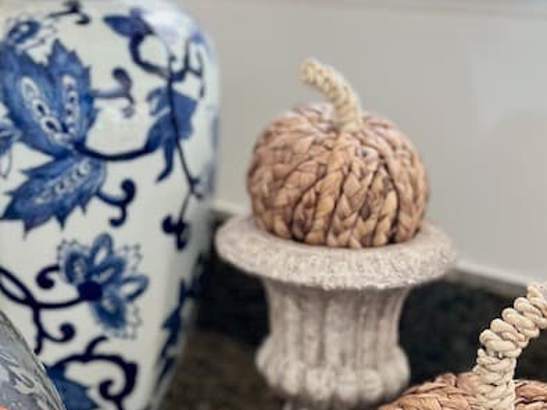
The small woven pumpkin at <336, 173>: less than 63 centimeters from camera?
Nope.
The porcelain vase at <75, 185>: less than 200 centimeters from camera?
Yep.
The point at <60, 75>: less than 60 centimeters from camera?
Nope.
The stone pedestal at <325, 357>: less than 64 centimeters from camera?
Nope.
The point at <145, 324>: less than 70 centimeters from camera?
Nope.
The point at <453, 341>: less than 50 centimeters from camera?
Nope.
